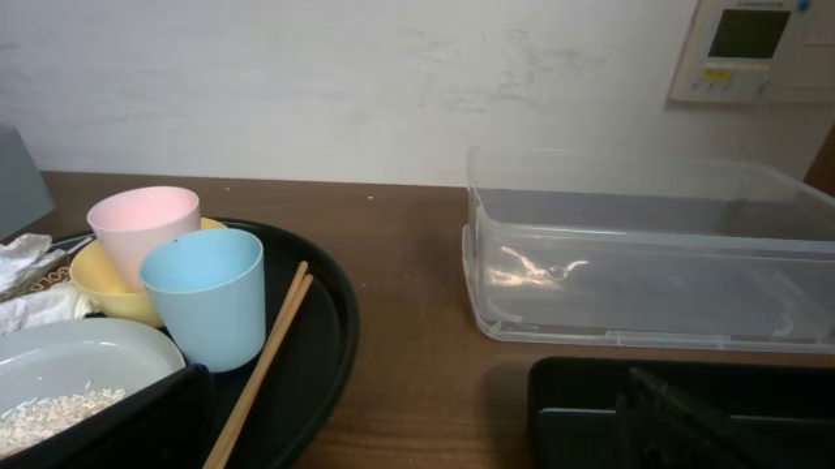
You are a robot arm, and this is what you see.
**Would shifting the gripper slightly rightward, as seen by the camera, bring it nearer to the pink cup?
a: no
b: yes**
a

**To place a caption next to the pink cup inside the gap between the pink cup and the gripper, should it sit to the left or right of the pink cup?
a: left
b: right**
b

